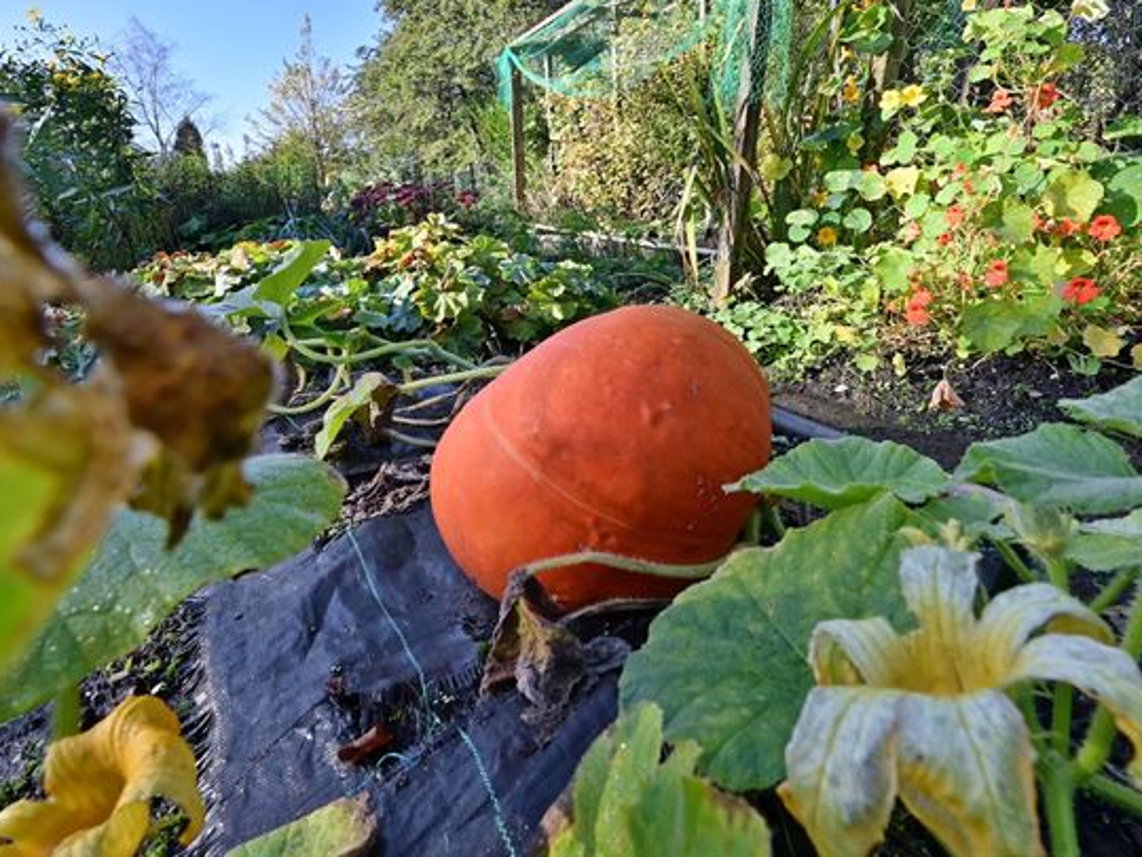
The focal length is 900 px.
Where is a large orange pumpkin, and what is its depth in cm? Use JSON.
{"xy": [605, 456], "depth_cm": 81.8}
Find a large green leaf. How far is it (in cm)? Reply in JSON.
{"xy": [168, 574], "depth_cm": 53.4}
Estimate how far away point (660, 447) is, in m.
0.816
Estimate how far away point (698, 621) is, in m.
0.580
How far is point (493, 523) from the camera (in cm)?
84.3
